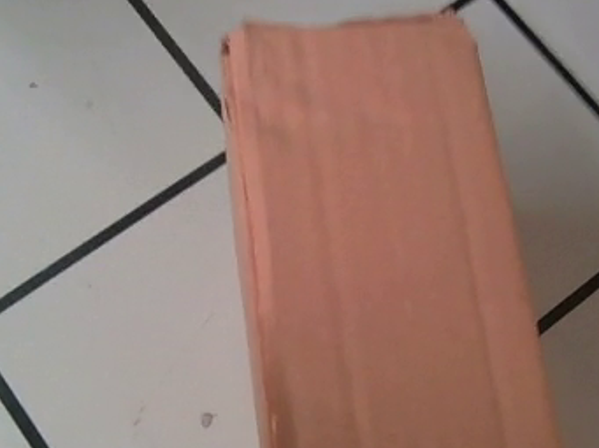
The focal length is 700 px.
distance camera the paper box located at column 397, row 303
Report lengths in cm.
~10 cm

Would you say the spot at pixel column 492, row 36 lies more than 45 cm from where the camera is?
no

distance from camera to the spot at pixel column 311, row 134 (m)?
~0.11 m

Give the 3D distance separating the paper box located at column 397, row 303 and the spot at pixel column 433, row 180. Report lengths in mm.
~20 mm

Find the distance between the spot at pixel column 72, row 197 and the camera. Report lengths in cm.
~21 cm

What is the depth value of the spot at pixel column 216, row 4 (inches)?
~9 in

